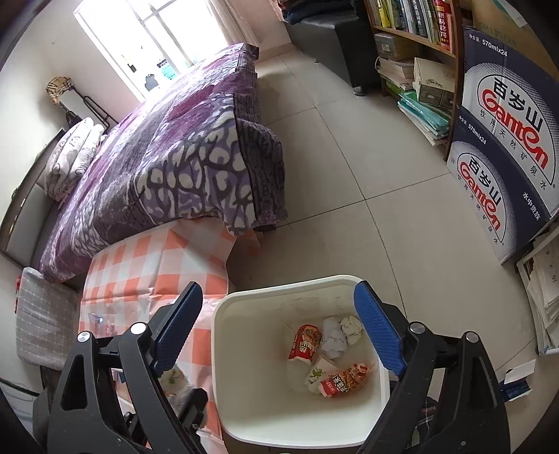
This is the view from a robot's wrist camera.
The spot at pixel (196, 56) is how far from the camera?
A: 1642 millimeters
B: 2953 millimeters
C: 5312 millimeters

A

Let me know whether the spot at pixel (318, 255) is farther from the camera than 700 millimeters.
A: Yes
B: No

B

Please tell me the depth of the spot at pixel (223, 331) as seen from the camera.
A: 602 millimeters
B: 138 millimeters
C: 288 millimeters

C

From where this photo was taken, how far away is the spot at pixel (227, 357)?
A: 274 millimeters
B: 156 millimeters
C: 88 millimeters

A

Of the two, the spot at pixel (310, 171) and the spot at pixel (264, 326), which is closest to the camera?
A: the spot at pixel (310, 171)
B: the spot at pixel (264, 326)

B

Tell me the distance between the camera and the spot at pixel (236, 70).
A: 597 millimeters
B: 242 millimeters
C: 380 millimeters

A

